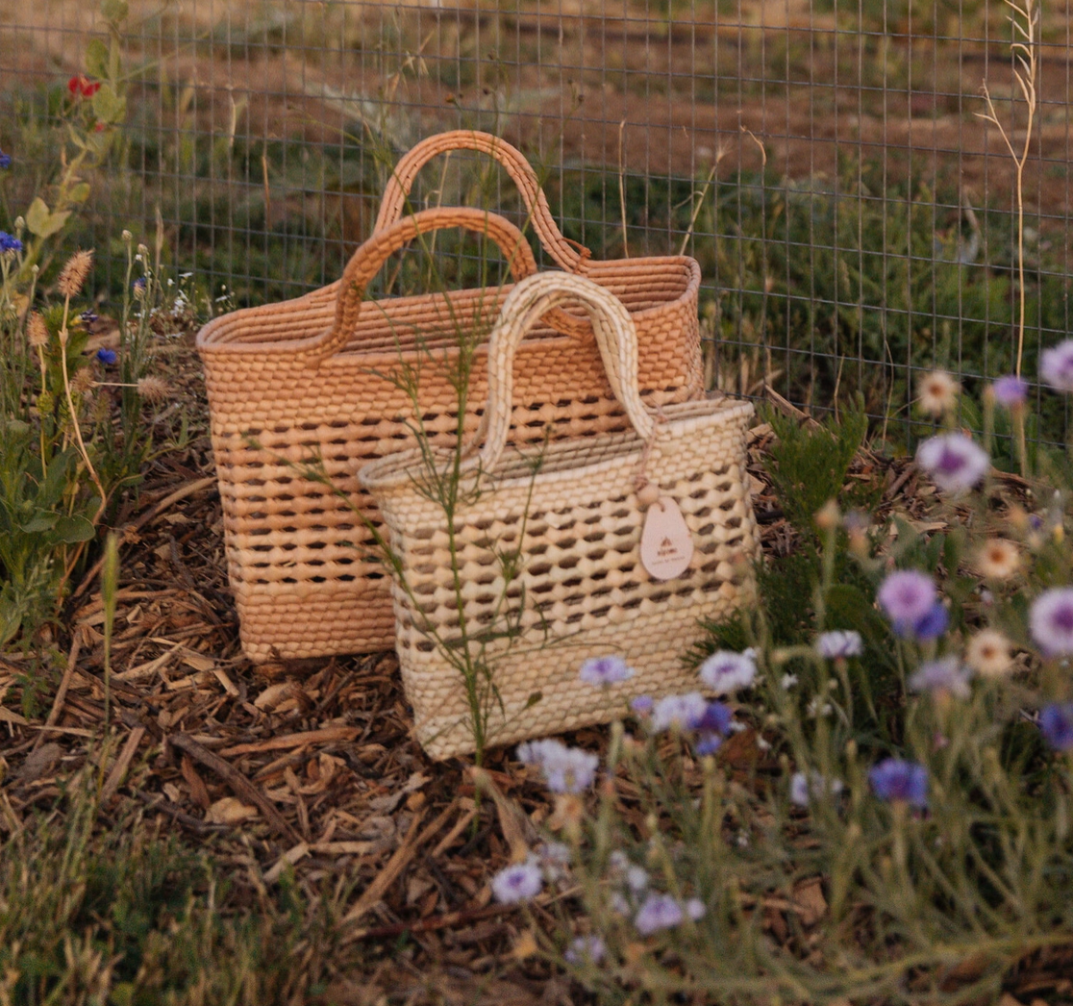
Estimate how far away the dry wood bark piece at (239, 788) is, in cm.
251.3
